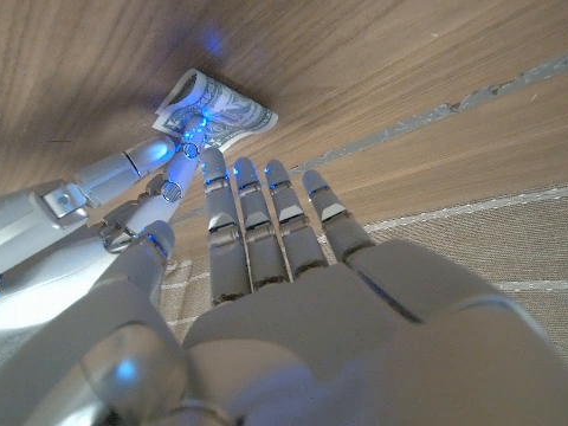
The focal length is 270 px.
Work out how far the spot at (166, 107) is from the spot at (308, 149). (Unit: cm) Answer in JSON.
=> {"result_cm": 13.2}
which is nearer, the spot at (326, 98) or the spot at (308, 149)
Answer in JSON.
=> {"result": "spot at (326, 98)"}
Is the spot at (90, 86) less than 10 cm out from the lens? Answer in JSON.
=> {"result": false}
